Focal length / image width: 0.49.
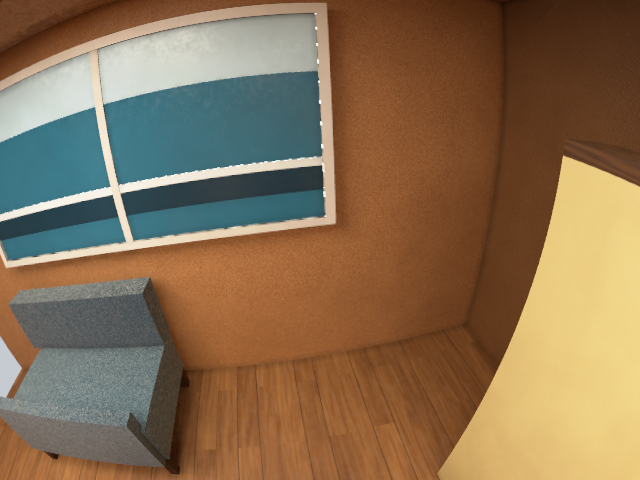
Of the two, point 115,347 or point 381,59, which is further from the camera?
point 115,347

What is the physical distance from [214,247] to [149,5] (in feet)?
4.24

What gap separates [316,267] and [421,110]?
103.8 cm

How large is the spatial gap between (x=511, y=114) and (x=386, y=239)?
1.06m

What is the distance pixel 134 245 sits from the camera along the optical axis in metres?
1.42

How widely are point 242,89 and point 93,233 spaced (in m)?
1.06

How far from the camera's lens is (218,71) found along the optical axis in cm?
116.8

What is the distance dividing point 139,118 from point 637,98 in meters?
2.11

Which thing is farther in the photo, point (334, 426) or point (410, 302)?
point (410, 302)

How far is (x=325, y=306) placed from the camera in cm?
192.0

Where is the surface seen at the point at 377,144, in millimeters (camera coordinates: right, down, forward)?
(292, -484, 1527)

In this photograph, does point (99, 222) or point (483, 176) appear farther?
point (483, 176)

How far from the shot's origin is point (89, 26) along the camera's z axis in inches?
38.32

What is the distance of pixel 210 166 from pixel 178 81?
16.56 inches

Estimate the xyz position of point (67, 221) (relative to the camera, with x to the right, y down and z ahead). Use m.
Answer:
(-1.340, -0.098, 1.292)

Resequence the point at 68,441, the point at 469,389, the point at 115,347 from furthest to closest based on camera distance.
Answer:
the point at 469,389 → the point at 115,347 → the point at 68,441

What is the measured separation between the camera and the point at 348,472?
51.99 inches

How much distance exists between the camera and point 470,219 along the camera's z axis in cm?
183.7

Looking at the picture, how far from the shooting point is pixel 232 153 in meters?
1.34

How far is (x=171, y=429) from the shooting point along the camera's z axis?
4.421ft

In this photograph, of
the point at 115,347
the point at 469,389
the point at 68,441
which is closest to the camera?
the point at 68,441

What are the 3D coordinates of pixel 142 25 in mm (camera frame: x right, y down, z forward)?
(-765, -924, 981)

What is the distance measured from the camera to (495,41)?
1.35m
